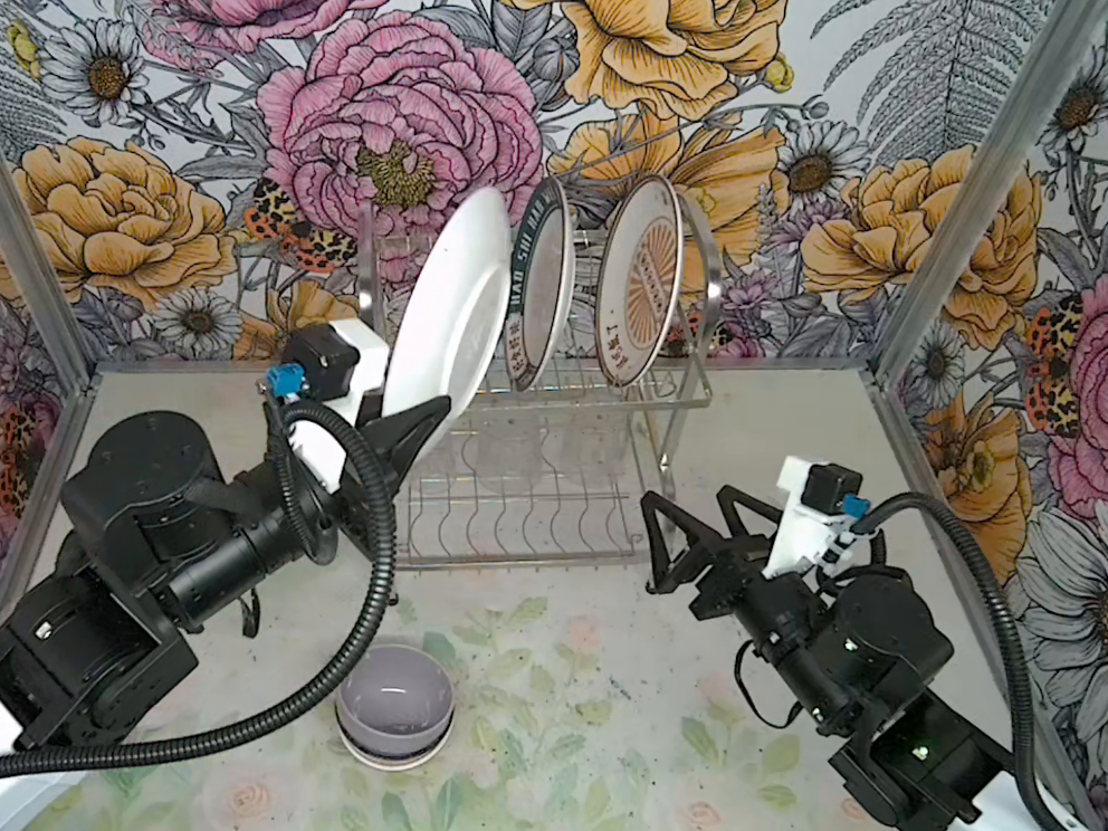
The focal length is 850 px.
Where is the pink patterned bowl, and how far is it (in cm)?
(375, 762), 80.7 cm
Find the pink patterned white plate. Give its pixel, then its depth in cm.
(634, 276), 86.3 cm
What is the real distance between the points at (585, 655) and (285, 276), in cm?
64.1
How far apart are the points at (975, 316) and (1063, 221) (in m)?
0.175
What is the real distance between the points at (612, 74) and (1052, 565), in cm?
74.3
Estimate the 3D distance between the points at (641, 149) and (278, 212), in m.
0.463
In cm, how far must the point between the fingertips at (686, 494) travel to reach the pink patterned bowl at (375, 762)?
38.6
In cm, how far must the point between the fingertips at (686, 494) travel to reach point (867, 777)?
24.9
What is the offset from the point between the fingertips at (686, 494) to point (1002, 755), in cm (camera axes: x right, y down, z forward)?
15.3, 15.6, -17.4
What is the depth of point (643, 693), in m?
0.925
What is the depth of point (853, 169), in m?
1.056
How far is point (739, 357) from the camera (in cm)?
130.4
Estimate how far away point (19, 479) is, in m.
1.126
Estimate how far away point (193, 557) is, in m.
0.427
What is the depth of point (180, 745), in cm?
37.2
